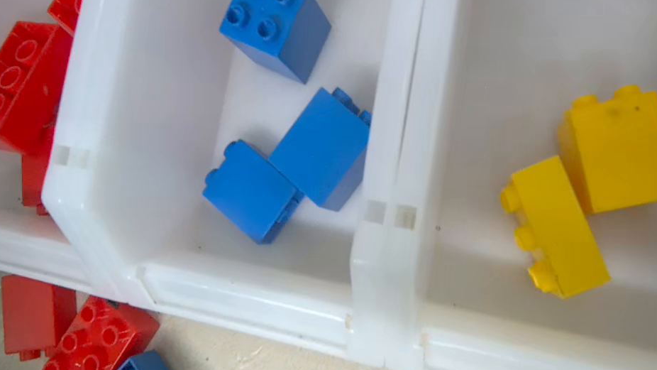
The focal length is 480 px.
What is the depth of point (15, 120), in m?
0.239
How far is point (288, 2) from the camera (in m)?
0.205
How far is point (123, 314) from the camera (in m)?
0.237
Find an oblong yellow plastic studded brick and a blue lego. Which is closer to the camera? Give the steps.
Oblong yellow plastic studded brick: pixel (553, 234), depth: about 18.4 cm
Blue lego: pixel (321, 150), depth: about 20.7 cm
Compare the depths: 18.4 < 20.7
Answer: oblong yellow plastic studded brick
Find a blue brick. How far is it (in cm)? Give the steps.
Pixel: (250, 192)
Endpoints: (221, 165), (285, 222)
Size in pixels = sqrt((285 - 221)^2 + (222 - 165)^2) = 86 px
True size: about 4.1 cm
Distance from the camera = focal length * true size / size in pixels = 480 * 4.1 / 86 = 22.9 cm
